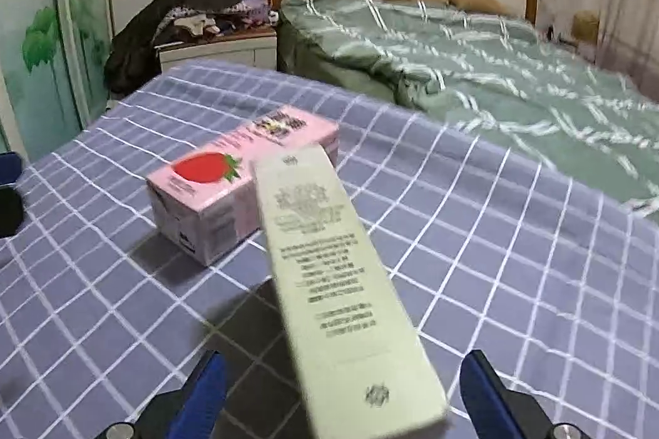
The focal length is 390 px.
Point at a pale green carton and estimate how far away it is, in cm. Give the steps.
Location: (340, 288)
Edge pixels: (286, 336), (400, 300)
Apparent size = sqrt((400 - 286)^2 + (336 - 300)^2) = 120 px
Actual size ≈ 3.0 cm
Distance = focal length * actual size / apparent size = 390 * 3.0 / 120 = 9.8 cm
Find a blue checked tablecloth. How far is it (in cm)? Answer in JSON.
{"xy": [566, 251], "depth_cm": 21.8}
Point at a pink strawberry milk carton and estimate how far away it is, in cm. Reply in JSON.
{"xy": [237, 182], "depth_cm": 18.7}
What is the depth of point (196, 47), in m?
1.516
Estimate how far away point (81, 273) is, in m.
0.188
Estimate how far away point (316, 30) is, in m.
1.372
